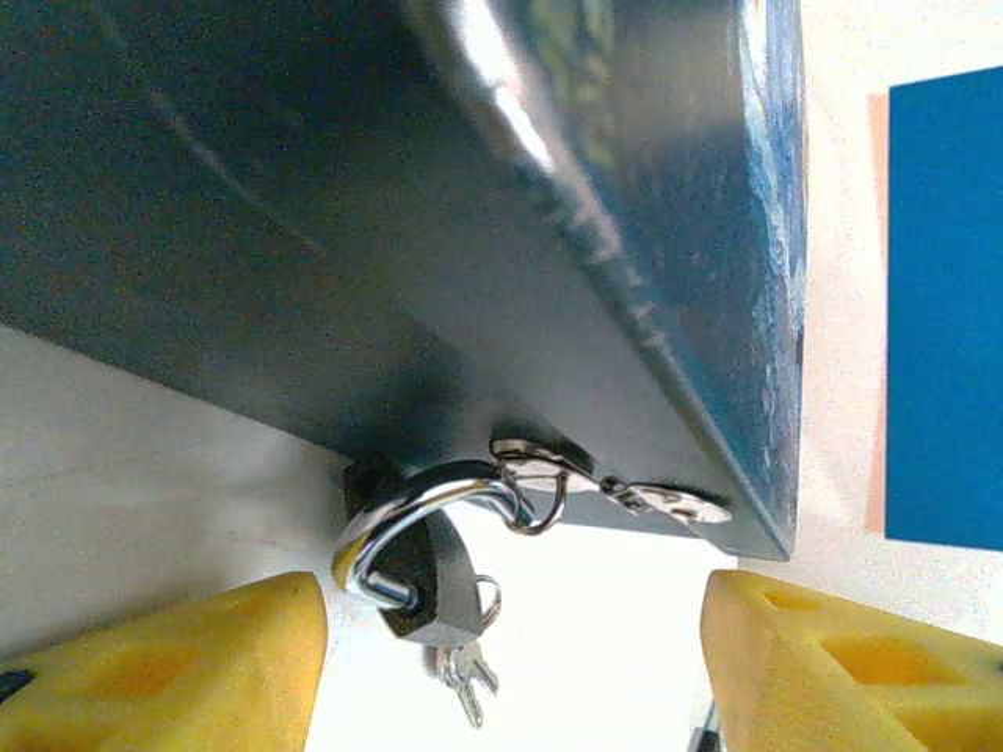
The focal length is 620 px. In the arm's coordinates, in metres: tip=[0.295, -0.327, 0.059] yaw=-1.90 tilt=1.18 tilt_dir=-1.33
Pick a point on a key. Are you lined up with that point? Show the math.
Key: pixel (464, 676)
Spot straight below the gripper: (434, 589)
Gap right in the image ≈ 0.047 m
Gap up in the image ≈ -0.037 m
Image right, in the arm's axes = (cos(yaw), sin(yaw)) = (cos(-1.90), sin(-1.90)) = (-0.323, -0.946)
Image up, in the arm's axes = (-sin(yaw), cos(yaw)) = (0.946, -0.323)
Move = gap right × image right + gap up × image up = 0.047 × (-0.323, -0.946) + (-0.037) × (0.946, -0.323) = (-0.050, -0.033) m
Target = tip + move = (0.295, -0.327) + (-0.050, -0.033) = (0.245, -0.360) m
Distance to move = √((-0.050)² + (-0.033)²) = 0.060 m
Lined up (within 0.02 m)? 0.060 ≥ 0.02, so no
